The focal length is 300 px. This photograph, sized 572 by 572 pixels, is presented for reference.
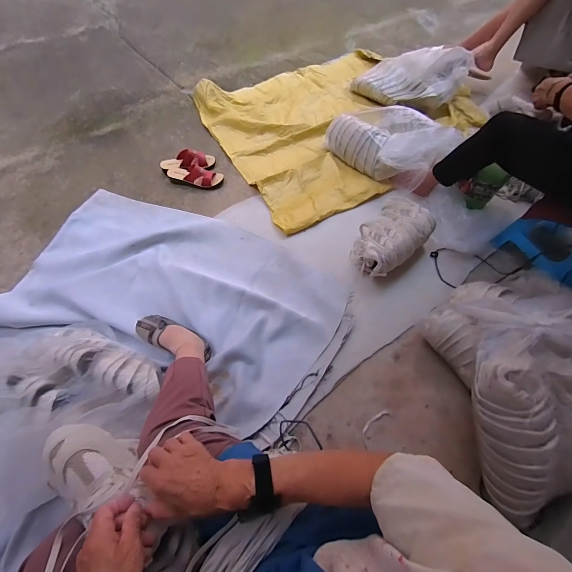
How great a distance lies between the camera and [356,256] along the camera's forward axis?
1.116m

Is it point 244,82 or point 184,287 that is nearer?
point 184,287

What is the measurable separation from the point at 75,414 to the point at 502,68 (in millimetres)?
2698

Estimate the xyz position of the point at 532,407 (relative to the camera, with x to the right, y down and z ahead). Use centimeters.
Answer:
(54.5, 27.0, 66.8)

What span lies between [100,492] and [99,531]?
82mm

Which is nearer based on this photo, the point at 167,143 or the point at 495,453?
the point at 495,453

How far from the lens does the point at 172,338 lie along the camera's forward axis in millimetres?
861

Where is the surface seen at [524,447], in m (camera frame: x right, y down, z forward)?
(0.529, 0.359, 0.670)

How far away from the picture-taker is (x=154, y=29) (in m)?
2.125

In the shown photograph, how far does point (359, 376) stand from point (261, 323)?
0.347 meters

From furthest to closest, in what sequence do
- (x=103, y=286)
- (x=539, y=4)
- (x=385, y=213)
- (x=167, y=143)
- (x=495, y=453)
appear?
(x=539, y=4), (x=167, y=143), (x=385, y=213), (x=103, y=286), (x=495, y=453)

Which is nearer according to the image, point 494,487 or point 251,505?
point 251,505

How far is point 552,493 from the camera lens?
70.7 centimetres

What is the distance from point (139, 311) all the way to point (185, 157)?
72.2 centimetres

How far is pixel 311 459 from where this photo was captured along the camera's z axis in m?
0.373

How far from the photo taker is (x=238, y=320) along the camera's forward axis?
96.3 cm

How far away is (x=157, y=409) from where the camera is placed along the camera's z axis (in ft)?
1.765

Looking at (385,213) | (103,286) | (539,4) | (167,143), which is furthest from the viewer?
(539,4)

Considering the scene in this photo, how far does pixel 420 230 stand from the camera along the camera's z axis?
105.8 centimetres

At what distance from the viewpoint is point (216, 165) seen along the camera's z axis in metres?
1.351

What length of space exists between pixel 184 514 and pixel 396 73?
6.565ft

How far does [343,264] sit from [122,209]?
2.809 ft

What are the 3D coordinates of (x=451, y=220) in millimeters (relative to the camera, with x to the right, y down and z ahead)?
(646, -255, 1176)
